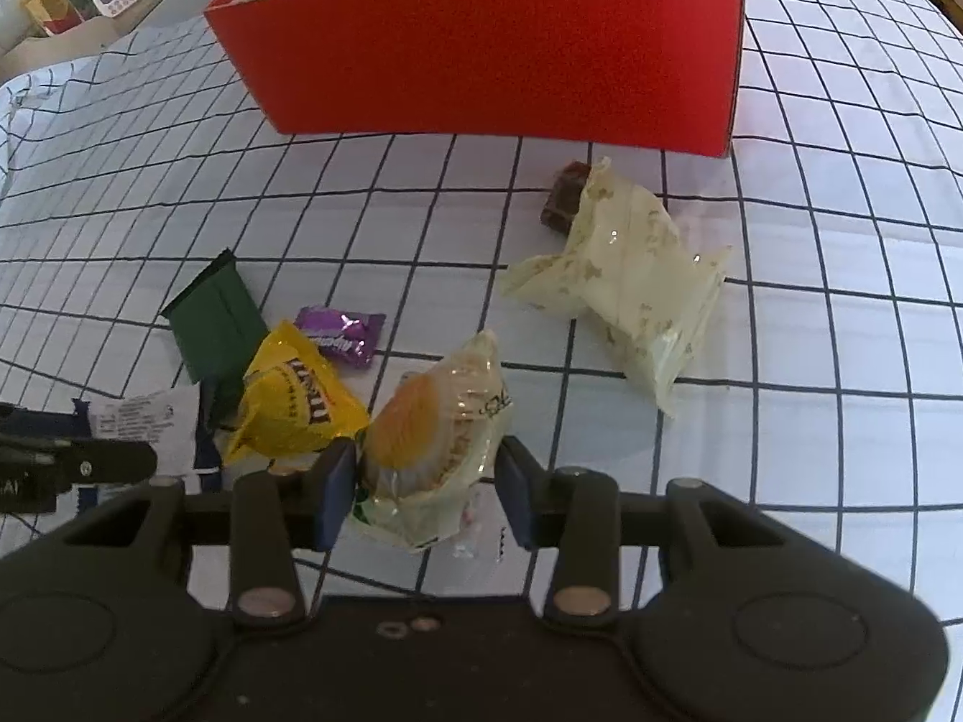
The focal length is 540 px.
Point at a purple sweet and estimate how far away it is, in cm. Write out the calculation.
Position in the image: (342, 334)
Endpoints: (334, 363), (340, 310)
Span in the image = √((340 - 334)² + (363 - 310)²) = 53 px
Physical span ≈ 2.4 cm
Depth = focal length · physical span / span in the image = 540 · 2.4 / 53 = 24.5 cm
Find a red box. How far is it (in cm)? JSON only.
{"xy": [496, 43], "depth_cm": 21.8}
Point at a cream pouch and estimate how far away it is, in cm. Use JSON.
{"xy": [633, 280], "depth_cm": 17.0}
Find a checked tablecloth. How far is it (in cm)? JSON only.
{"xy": [834, 266], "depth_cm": 18.8}
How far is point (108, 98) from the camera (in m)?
0.50
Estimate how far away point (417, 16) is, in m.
0.21
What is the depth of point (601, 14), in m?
0.18
